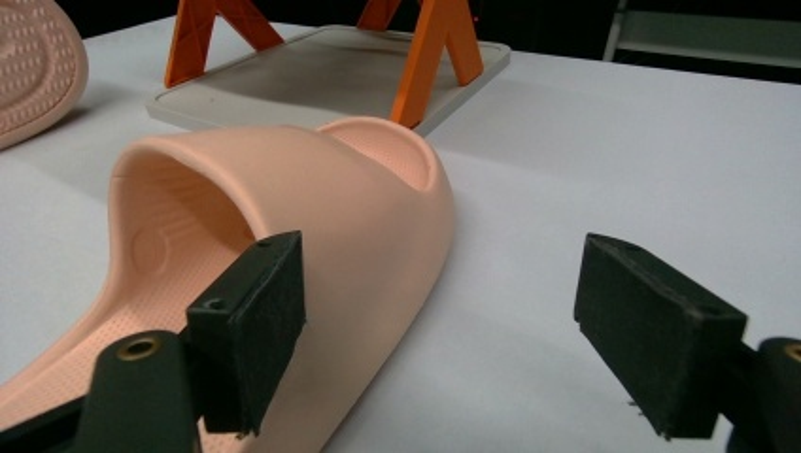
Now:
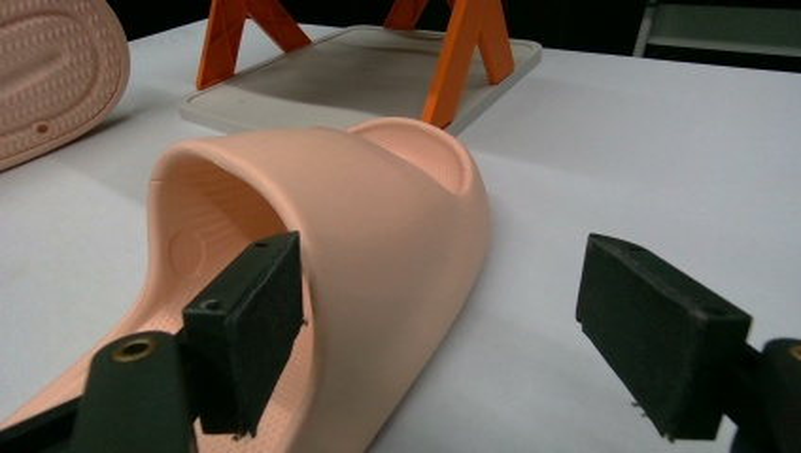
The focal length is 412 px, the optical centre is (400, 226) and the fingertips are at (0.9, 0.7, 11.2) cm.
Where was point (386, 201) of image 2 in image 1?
[348, 196]
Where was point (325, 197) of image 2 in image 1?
[286, 192]
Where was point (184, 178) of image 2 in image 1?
[146, 174]
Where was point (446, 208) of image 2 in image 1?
[411, 205]
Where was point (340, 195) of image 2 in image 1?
[302, 191]
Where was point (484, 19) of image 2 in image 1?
[452, 21]
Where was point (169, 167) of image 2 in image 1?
[130, 163]
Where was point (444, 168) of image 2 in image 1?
[410, 167]
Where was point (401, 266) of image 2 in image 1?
[362, 259]
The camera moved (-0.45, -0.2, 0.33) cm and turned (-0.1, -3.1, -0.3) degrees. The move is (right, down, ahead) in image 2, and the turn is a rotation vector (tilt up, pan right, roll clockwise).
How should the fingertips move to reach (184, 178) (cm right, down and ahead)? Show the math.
Same point in image 1: (146, 174)
Lens distortion: small
Without the rotation = (146, 174) rotated by (0.1, 3.1, 0.3) degrees = (176, 174)
Disparity in x = 176 − 184 = -8 px, too small to triangulate
Depth by eye ≈ 14.1 cm
Right of the camera = (x − centre x) × depth / focal length = (184 − 400) × 14.1 / 412 = -7.4 cm
Down from the camera = (y − centre y) × depth / focal length = (178 − 226) × 14.1 / 412 = -1.6 cm
From the fingertips = (right, down, depth) − fingertips = (-7.4, -1.6, 14.1) − (0.9, 0.7, 11.2) = (-8.3, -2.3, 2.9) cm
Between the fingers? no
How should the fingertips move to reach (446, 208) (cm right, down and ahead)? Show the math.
Same point in image 1: (411, 205)
Lens distortion: small
Without the rotation = (411, 205) rotated by (0.1, 3.1, 0.3) degrees = (433, 204)
Disparity in x = 433 − 446 = -13 px
Pixels from centre = 433 − 400 = 33 px
Depth = (focal length × move right − pixels from centre × move ahead) / disparity = (412 × (-0.45) − 33 × 0.33) / (-13) = (-185.4 − 10.89) / (-13) = -196.29 / (-13) = 15.1 cm
Right of the camera = (x − centre x) × depth / focal length = (446 − 400) × 15.1 / 412 = 1.7 cm
Down from the camera = (y − centre y) × depth / focal length = (208 − 226) × 15.1 / 412 = -0.7 cm
From the fingertips = (right, down, depth) − fingertips = (1.7, -0.7, 15.1) − (0.9, 0.7, 11.2) = (0.8, -1.4, 3.9) cm
Between the fingers? no
